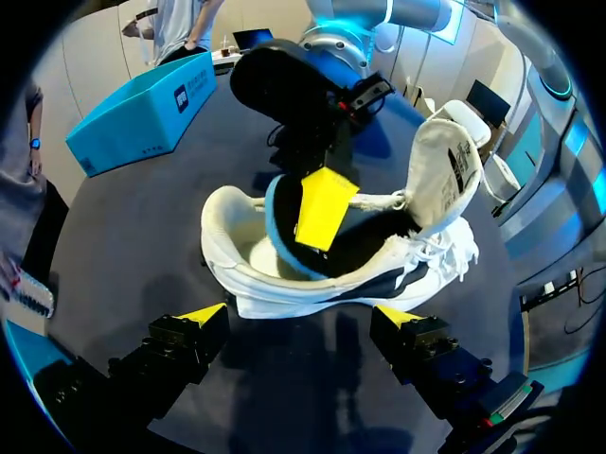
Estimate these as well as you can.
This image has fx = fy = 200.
the spot at pixel (202,105) range from camera:
40.1 centimetres
the spot at pixel (378,383) distance to camera:
15.0 centimetres
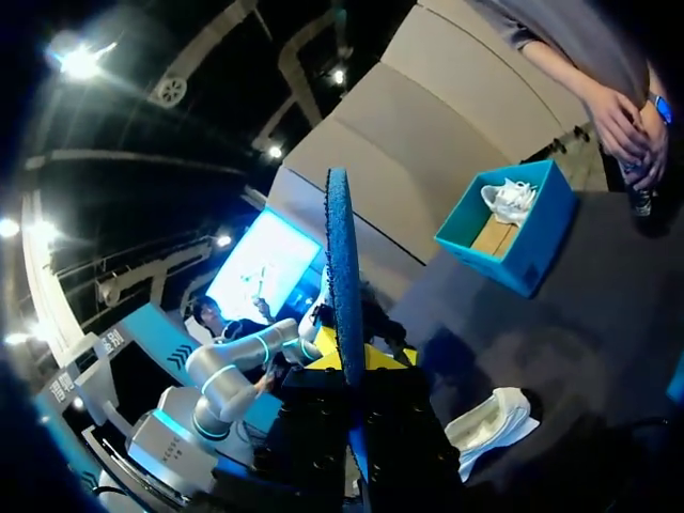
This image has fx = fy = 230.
the spot at pixel (192,265) range from camera:
439.2 centimetres
the spot at pixel (387,187) distance to camera:
186.6 centimetres
